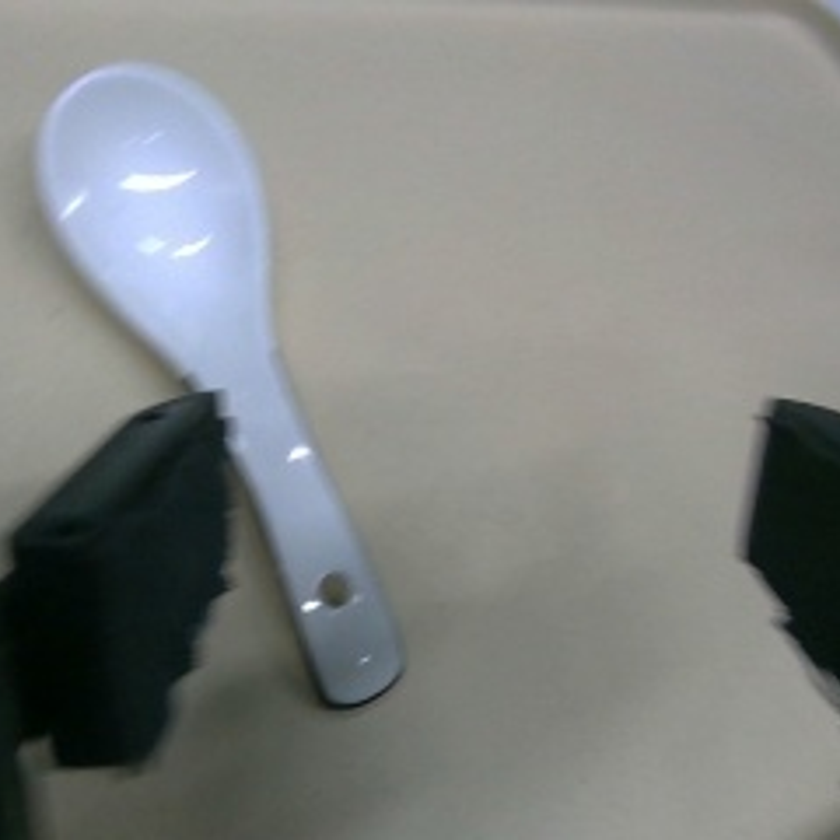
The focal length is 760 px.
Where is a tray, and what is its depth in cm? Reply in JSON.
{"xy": [635, 218], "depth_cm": 23.1}
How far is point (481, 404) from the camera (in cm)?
18.1
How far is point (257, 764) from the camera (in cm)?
13.0
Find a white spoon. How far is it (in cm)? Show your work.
Position in the image: (148, 180)
Edge pixels: (92, 72), (394, 676)
Apparent size = √((394 − 92)² + (676 − 72)²) = 675 px
Real size ≈ 13.7 cm
Distance from the camera = focal length × real size / apparent size = 760 × 13.7 / 675 = 15.4 cm
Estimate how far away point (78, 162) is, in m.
0.154
